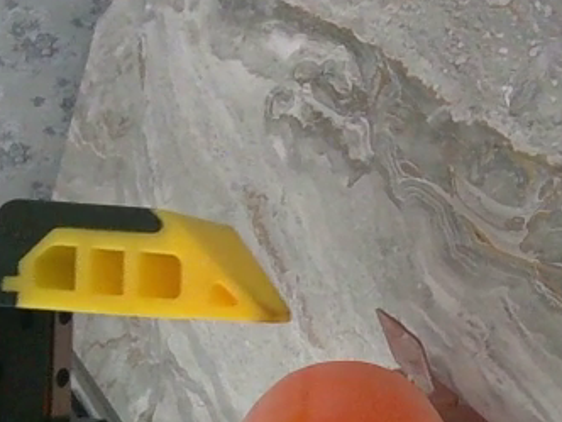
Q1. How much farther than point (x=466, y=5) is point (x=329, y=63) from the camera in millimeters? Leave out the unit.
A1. 70

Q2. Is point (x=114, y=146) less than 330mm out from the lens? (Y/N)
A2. N

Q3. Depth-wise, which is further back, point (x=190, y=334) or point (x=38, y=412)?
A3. point (x=190, y=334)

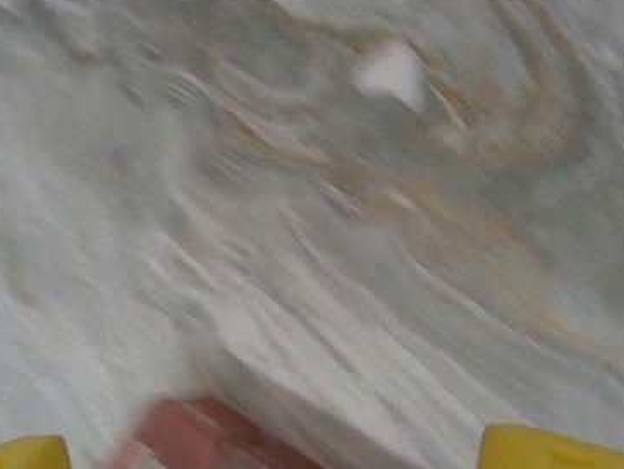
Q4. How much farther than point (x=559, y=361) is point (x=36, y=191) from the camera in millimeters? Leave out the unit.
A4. 92

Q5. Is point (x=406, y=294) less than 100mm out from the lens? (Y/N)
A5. N

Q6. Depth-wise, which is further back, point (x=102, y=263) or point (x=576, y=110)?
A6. point (x=102, y=263)

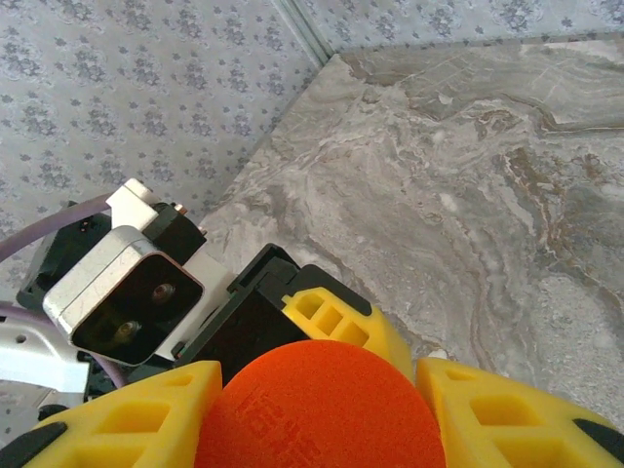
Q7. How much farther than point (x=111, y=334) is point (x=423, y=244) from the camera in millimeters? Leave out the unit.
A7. 292

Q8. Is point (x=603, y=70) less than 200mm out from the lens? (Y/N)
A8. N

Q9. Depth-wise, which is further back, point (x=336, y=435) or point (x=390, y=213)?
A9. point (x=390, y=213)

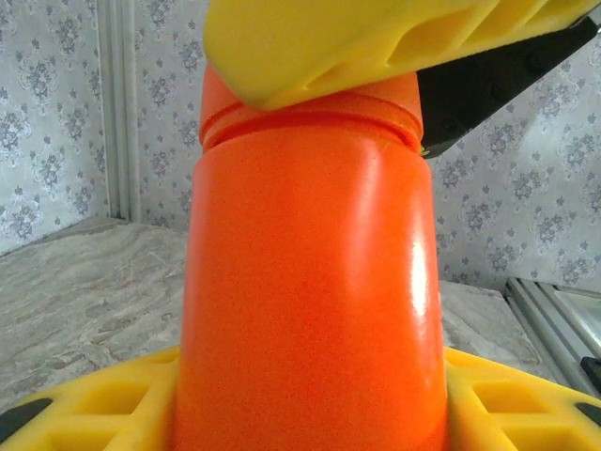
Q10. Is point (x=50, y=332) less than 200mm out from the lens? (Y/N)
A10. N

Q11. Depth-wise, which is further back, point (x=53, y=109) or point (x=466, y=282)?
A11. point (x=466, y=282)

